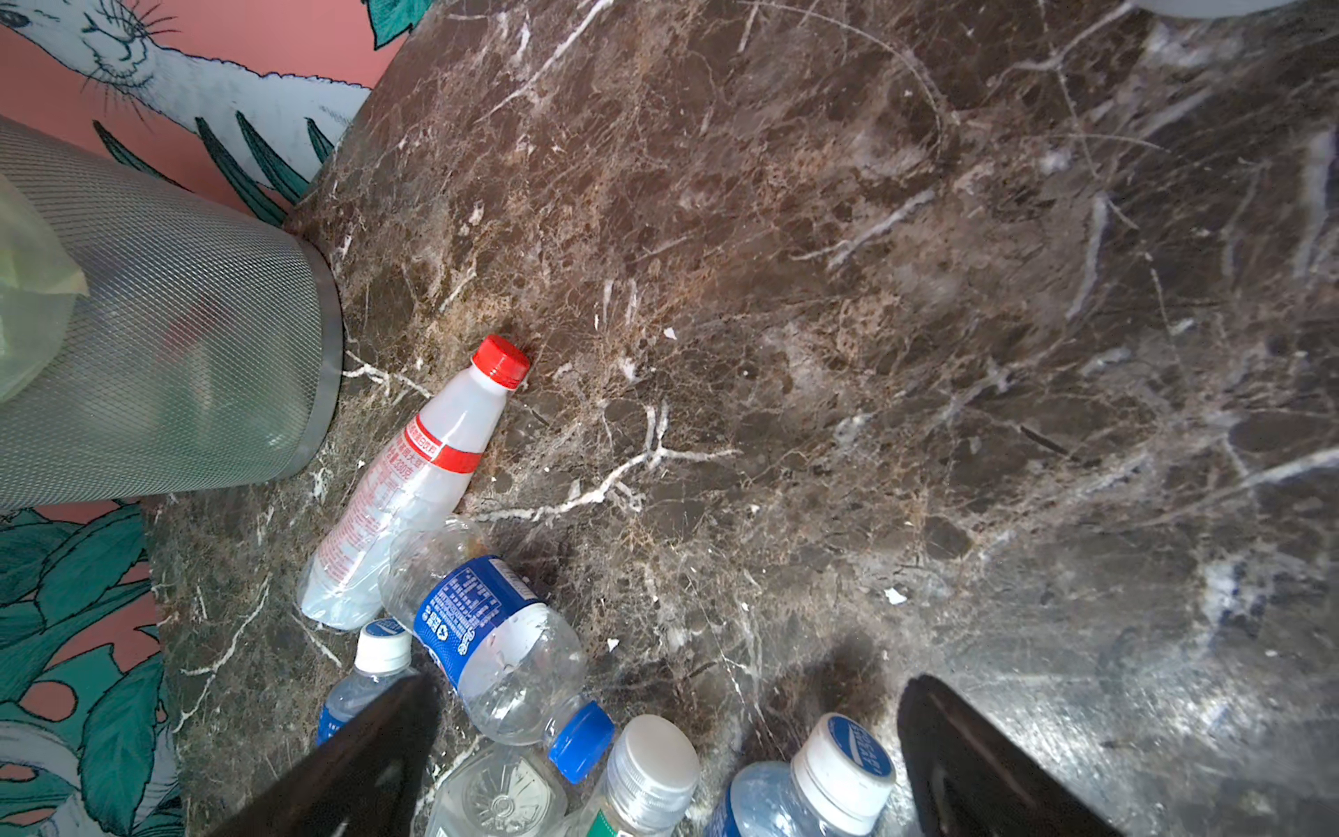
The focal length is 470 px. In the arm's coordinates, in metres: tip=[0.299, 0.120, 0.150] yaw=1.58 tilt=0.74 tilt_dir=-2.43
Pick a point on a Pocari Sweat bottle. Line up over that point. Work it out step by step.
Pocari Sweat bottle: pixel (820, 794)
Spot straight below the gripper: (811, 571)
Error right in the image ≈ 0.010 m
Error up in the image ≈ -0.065 m
Image right, in the arm's axes = (cos(yaw), sin(yaw)) = (cos(1.58), sin(1.58)) = (-0.009, 1.000)
Image up, in the arm's axes = (-sin(yaw), cos(yaw)) = (-1.000, -0.009)
Move = error right × image right + error up × image up = 0.010 × (-0.009, 1.000) + (-0.065) × (-1.000, -0.009) = (0.065, 0.011) m
Goal = tip + move = (0.299, 0.120) + (0.065, 0.011) = (0.364, 0.131) m
Length of the move = √(0.065² + 0.011²) = 0.066 m
Lined up before the move (within 0.02 m)? 0.066 ≥ 0.02, so no
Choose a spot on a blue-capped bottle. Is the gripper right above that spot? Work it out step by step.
Blue-capped bottle: pixel (499, 640)
Spot straight below the gripper: (811, 571)
Error right in the image ≈ -0.141 m
Error up in the image ≈ -0.037 m
Image right, in the arm's axes = (cos(yaw), sin(yaw)) = (cos(1.58), sin(1.58)) = (-0.009, 1.000)
Image up, in the arm's axes = (-sin(yaw), cos(yaw)) = (-1.000, -0.009)
Move = error right × image right + error up × image up = -0.141 × (-0.009, 1.000) + (-0.037) × (-1.000, -0.009) = (0.038, -0.141) m
Goal = tip + move = (0.299, 0.120) + (0.038, -0.141) = (0.337, -0.021) m
Length of the move = √(0.038² + (-0.141)²) = 0.146 m
Lined up (within 0.02 m)? 0.146 ≥ 0.02, so no
